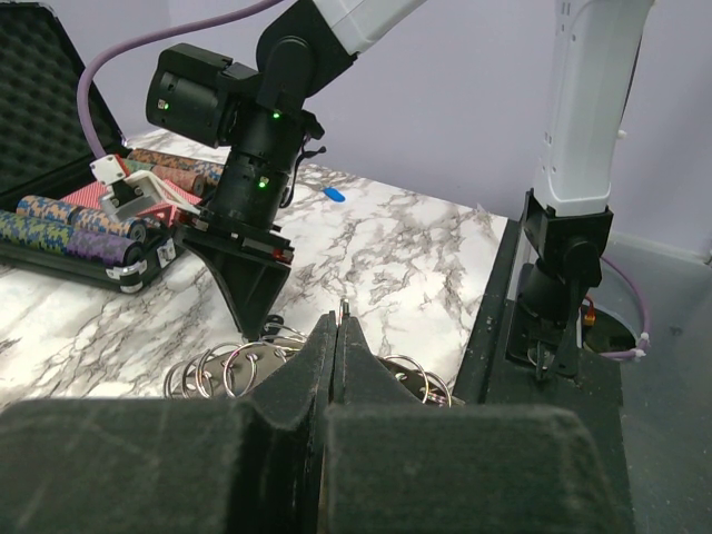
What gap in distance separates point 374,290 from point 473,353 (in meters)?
0.14

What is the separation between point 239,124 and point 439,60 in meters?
0.47

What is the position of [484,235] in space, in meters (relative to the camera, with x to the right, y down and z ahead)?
(0.192, -0.057, 0.667)

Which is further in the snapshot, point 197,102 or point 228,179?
point 228,179

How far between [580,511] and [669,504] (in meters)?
0.41

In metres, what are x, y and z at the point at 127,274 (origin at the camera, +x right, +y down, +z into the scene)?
(-0.235, 0.002, 0.438)

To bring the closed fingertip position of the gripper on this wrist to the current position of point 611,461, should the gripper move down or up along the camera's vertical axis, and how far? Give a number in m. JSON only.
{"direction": "down", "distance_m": 0.138}

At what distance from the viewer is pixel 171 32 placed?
384mm

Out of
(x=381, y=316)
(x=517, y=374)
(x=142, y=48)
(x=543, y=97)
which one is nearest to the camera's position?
(x=517, y=374)

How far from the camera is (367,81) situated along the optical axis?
0.76 meters

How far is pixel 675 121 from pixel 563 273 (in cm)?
37.1

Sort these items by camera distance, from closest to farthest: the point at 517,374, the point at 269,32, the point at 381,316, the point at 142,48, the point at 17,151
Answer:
the point at 269,32, the point at 517,374, the point at 381,316, the point at 17,151, the point at 142,48

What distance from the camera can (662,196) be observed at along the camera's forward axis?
2.172 feet

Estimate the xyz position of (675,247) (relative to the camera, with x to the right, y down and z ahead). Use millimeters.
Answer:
(507, -40, 689)

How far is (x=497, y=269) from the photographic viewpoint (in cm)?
59.2

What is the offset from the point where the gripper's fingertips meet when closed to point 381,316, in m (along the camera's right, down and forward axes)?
(0.031, 0.030, 0.331)

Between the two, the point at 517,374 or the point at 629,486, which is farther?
the point at 517,374

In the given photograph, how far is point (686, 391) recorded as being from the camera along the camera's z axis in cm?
43.8

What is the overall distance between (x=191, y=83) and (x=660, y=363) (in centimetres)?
53.4

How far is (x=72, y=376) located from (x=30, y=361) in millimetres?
45

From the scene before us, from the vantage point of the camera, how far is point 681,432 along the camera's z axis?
0.39m

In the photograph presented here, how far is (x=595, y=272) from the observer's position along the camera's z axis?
0.42 metres

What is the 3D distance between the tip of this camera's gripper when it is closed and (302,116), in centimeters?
24.4

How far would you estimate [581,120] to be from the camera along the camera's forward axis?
35.7 centimetres

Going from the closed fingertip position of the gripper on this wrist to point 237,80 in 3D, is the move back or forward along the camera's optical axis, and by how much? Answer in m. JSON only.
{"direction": "forward", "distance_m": 0.173}

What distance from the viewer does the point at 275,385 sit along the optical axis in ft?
0.29

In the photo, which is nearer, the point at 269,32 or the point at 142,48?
the point at 269,32
